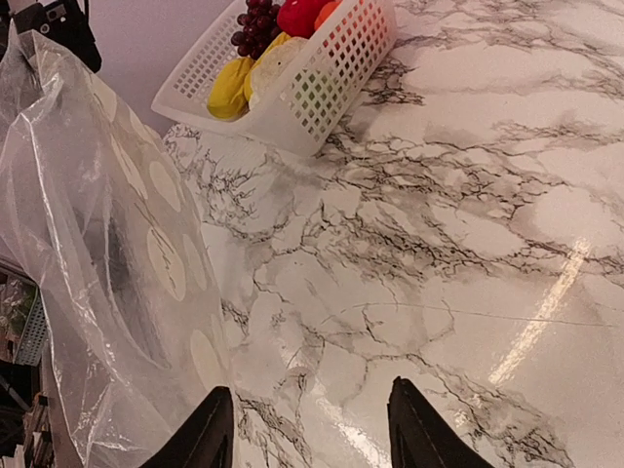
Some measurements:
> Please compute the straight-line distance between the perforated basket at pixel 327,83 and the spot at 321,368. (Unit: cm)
24.4 cm.
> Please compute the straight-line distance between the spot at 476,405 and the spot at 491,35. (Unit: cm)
33.1 cm.
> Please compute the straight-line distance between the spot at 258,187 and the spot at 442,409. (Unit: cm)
29.2 cm.
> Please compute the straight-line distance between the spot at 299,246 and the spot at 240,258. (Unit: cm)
7.7 cm.
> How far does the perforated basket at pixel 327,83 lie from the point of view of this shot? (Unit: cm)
28.8 cm.
